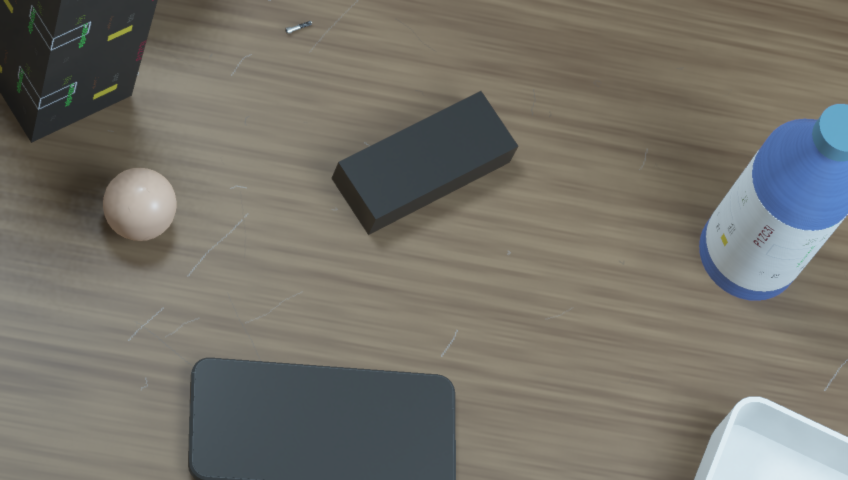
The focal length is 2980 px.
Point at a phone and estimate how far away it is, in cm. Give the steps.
Pixel: (318, 423)
Opposite edges: (189, 418), (455, 418)
Apparent span = 455 - 189 = 266 px
Real span ≈ 15.7 cm
Depth = focal length * real span / apparent span = 2980 * 15.7 / 266 = 175.9 cm
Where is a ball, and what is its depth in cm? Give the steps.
Pixel: (139, 204)
Opposite edges: (114, 178), (165, 229)
Apparent span = sqrt((165 - 114)^2 + (229 - 178)^2) = 72 px
Real span ≈ 4.2 cm
Depth = focal length * real span / apparent span = 2980 * 4.2 / 72 = 173.8 cm
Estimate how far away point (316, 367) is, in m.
1.739
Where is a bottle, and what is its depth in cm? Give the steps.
Pixel: (780, 208)
Opposite edges: (746, 168), (831, 232)
Apparent span = sqrt((831 - 746)^2 + (232 - 168)^2) = 106 px
Real span ≈ 6.2 cm
Depth = focal length * real span / apparent span = 2980 * 6.2 / 106 = 174.3 cm
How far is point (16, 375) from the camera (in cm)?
170.7
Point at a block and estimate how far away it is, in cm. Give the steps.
Pixel: (424, 162)
Opposite edges: (347, 201), (502, 122)
Apparent span = sqrt((502 - 347)^2 + (201 - 122)^2) = 174 px
Real span ≈ 10.8 cm
Depth = focal length * real span / apparent span = 2980 * 10.8 / 174 = 185.0 cm
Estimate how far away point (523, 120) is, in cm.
184.4
